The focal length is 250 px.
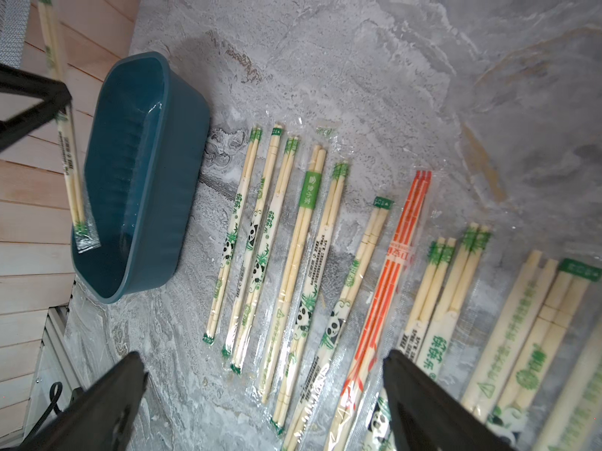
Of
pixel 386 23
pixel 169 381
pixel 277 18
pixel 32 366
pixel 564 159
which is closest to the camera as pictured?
pixel 564 159

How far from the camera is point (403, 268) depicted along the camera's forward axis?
0.170 metres

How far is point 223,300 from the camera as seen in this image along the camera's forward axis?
244mm

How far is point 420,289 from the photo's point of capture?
6.54 inches

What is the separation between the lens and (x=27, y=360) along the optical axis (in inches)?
18.51

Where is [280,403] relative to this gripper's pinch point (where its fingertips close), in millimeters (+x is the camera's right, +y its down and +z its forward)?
(-5, 83, 107)

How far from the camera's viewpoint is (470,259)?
0.156 metres

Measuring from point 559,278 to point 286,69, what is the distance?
0.749 ft

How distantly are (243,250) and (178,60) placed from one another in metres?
0.266

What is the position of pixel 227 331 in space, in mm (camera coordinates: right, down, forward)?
(-73, 96, 239)

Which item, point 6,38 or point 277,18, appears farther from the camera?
point 6,38

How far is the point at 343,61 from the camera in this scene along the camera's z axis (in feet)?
0.677

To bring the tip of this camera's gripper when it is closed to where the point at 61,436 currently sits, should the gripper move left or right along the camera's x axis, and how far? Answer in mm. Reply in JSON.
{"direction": "left", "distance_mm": 40}

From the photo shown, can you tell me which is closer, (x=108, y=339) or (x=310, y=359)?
(x=310, y=359)

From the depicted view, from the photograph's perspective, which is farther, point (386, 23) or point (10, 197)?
point (10, 197)

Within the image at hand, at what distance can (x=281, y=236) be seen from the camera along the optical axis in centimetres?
22.0

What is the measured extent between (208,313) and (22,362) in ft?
1.866

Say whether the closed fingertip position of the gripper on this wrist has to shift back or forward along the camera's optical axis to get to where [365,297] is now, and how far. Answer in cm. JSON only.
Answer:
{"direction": "forward", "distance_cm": 8.9}

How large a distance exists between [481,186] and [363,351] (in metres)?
0.117

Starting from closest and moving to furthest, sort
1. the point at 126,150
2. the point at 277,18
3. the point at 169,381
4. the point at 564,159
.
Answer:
the point at 564,159 < the point at 277,18 < the point at 169,381 < the point at 126,150

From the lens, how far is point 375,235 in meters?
0.180

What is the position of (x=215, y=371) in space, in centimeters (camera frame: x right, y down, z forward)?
(-8.6, 13.5, 24.2)

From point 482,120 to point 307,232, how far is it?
12.6 cm

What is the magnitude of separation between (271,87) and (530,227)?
21.2 cm

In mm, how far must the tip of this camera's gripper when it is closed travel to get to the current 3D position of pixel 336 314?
99

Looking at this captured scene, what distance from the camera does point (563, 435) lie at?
0.441ft

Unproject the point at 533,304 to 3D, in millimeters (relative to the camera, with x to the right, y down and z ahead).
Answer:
(114, 37, 143)
